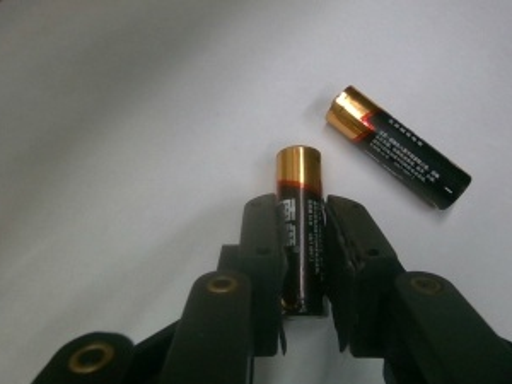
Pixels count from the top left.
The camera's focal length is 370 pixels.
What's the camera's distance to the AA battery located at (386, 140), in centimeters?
11.8 cm or so.
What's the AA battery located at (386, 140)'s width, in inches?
Something like 0.6 in.
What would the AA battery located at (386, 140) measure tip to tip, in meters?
My estimate is 0.049 m.
